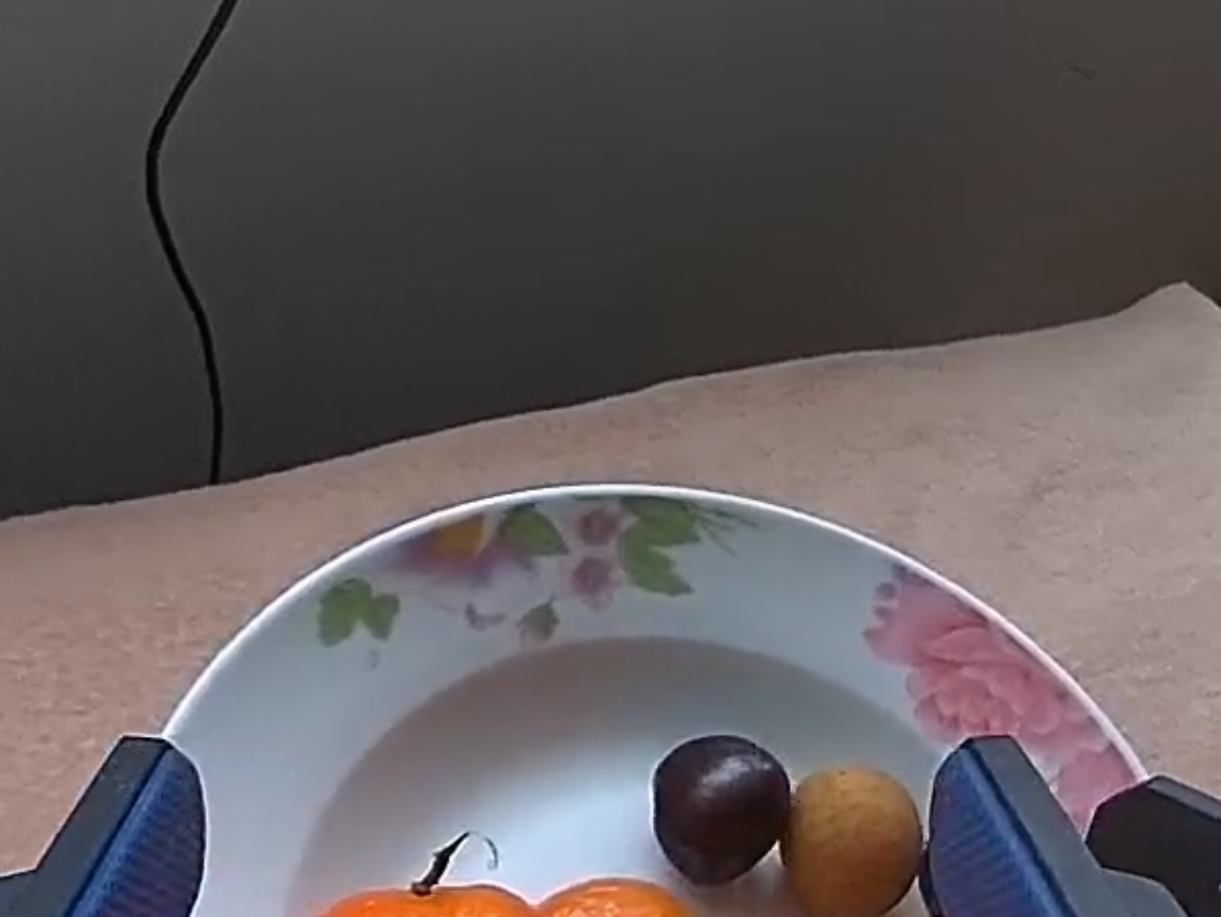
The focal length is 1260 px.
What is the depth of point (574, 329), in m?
0.483
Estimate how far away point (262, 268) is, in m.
0.389
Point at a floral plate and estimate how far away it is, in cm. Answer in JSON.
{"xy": [495, 668], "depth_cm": 21.5}
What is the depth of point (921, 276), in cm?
57.1
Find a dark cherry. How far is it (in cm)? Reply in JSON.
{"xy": [721, 797], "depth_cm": 19.9}
